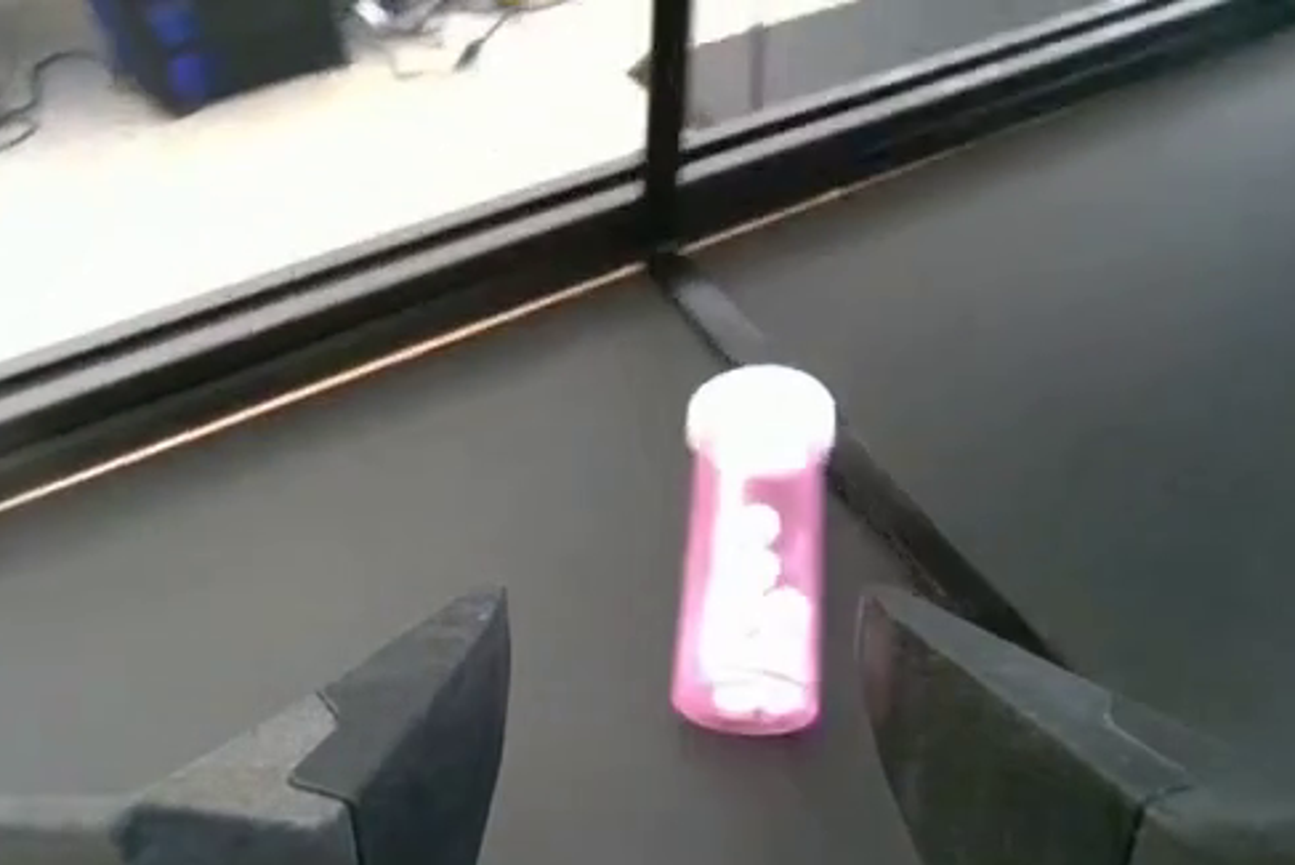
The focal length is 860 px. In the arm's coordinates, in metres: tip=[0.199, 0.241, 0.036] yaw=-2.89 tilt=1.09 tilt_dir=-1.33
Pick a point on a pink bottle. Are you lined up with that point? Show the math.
Pink bottle: pixel (761, 413)
Where the gripper would land if lowered straight down: (660, 776)
Error right in the image ≈ 0.020 m
Error up in the image ≈ 0.058 m
Image right, in the arm's axes = (cos(yaw), sin(yaw)) = (cos(-2.89), sin(-2.89)) = (-0.969, -0.249)
Image up, in the arm's axes = (-sin(yaw), cos(yaw)) = (0.249, -0.969)
Move = error right × image right + error up × image up = 0.020 × (-0.969, -0.249) + 0.058 × (0.249, -0.969) = (-0.005, -0.061) m
Target = tip + move = (0.199, 0.241) + (-0.005, -0.061) = (0.194, 0.180) m
Length of the move = √((-0.005)² + (-0.061)²) = 0.061 m
Lined up (within 0.02 m)? 0.061 ≥ 0.02, so no
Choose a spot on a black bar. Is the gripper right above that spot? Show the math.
Black bar: pixel (666, 105)
Where the gripper would land if lowered straight down: (660, 776)
Error right in the image ≈ 0.006 m
Error up in the image ≈ 0.140 m
Image right, in the arm's axes = (cos(yaw), sin(yaw)) = (cos(-2.89), sin(-2.89)) = (-0.969, -0.249)
Image up, in the arm's axes = (-sin(yaw), cos(yaw)) = (0.249, -0.969)
Move = error right × image right + error up × image up = 0.006 × (-0.969, -0.249) + 0.140 × (0.249, -0.969) = (0.029, -0.137) m
Target = tip + move = (0.199, 0.241) + (0.029, -0.137) = (0.228, 0.104) m
Length of the move = √(0.029² + (-0.137)²) = 0.140 m
Lined up (within 0.02 m)? 0.140 ≥ 0.02, so no
